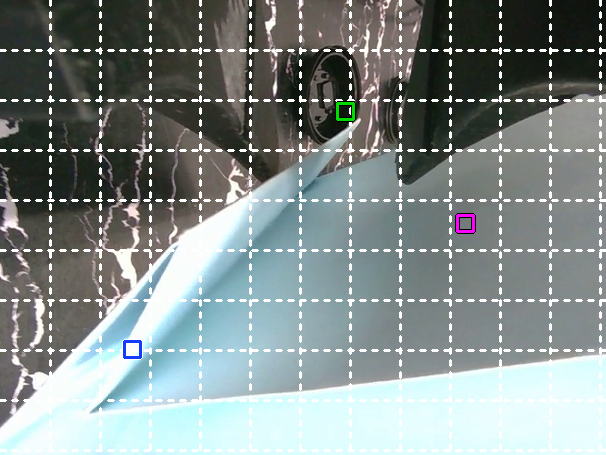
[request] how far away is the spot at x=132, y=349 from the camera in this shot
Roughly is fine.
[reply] 123 millimetres
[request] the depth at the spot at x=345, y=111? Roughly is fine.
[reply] 410 millimetres
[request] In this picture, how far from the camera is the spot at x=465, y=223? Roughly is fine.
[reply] 119 millimetres
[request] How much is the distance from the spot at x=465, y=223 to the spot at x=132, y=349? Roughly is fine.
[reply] 105 millimetres
